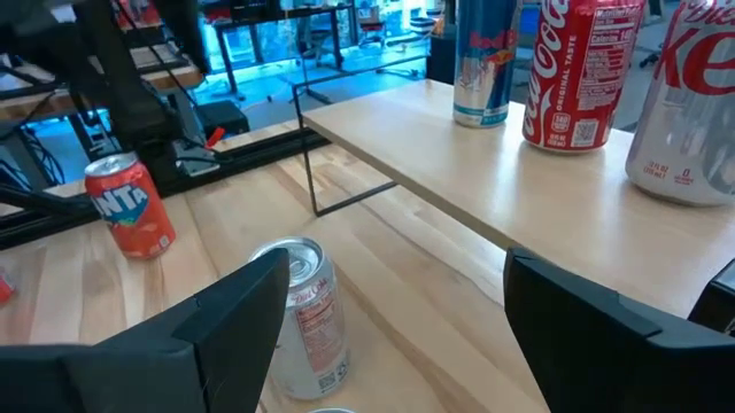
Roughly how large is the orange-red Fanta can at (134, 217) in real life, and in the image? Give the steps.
Physical size ~ 13.2 cm
Endpoints: (104, 157), (154, 256)
Size in the image = sqrt((154 - 104)**2 + (256 - 157)**2) = 111 px
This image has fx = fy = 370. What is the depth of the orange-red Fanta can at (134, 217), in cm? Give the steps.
Distance = focal length * physical size / size in the image = 370 * 13.2 / 111 = 44.0 cm
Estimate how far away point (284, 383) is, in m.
0.291
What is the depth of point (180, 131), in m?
0.582
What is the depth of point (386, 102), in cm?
45.0
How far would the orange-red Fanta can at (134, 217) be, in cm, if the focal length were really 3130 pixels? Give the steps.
Distance = focal length * physical size / size in the image = 3130 * 13.2 / 111 = 372.2 cm
